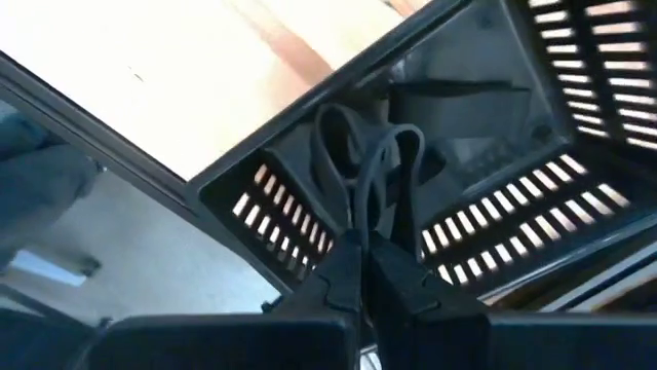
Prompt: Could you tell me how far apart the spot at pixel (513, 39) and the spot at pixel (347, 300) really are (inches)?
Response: 5.4 in

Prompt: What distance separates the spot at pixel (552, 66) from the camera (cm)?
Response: 14.0 cm

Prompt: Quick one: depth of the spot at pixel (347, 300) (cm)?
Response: 6.2 cm

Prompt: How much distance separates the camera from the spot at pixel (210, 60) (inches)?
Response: 5.9 in

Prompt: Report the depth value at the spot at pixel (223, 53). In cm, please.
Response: 14.8 cm

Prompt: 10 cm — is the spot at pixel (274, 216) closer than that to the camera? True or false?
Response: false

